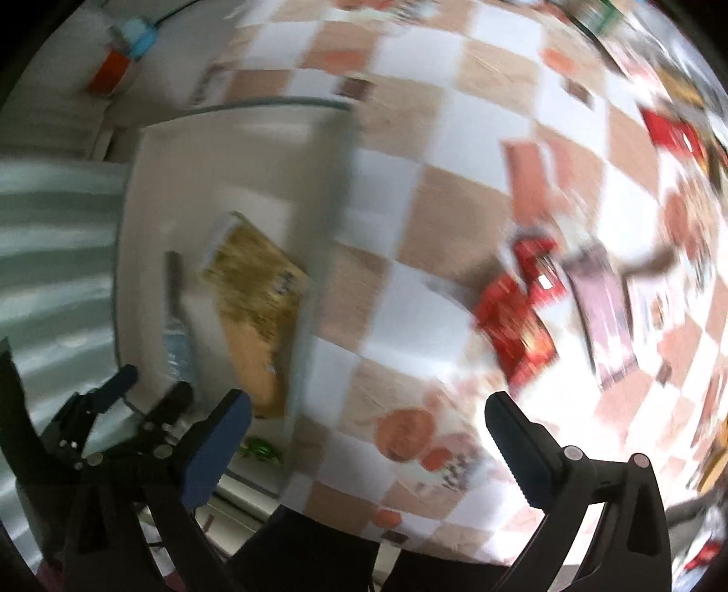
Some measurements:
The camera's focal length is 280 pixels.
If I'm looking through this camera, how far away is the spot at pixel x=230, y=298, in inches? roughly 7.7 in
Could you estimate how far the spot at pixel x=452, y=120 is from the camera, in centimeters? roughly 15.4 cm
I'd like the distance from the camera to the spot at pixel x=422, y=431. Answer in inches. roughly 7.5 in
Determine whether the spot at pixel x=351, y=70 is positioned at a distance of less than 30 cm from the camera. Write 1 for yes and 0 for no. 1
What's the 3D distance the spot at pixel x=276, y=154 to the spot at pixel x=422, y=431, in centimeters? roughly 23.4 cm
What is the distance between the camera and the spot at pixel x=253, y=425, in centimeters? roughly 22.1 cm
